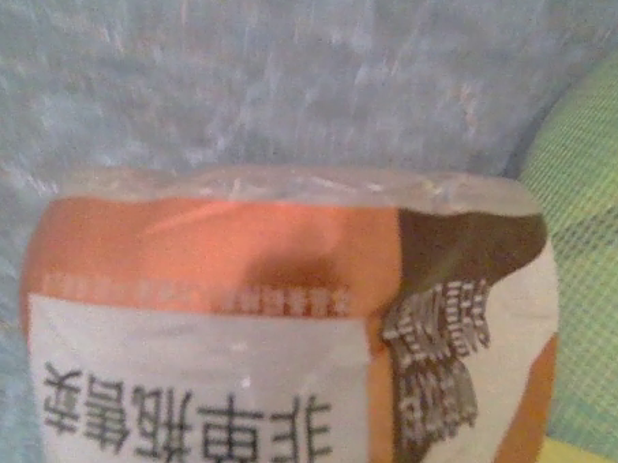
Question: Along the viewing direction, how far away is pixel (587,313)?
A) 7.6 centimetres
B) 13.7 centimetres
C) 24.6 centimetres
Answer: B

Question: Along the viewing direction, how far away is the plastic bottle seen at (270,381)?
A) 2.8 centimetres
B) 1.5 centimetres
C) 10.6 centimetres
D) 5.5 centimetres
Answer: D

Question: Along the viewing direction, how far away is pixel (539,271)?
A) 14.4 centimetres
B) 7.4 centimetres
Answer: B

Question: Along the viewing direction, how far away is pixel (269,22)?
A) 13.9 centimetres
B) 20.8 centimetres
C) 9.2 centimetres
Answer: B

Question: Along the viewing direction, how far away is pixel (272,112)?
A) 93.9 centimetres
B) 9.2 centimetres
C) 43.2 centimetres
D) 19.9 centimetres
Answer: D

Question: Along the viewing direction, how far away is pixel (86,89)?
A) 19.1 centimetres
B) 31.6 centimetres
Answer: A

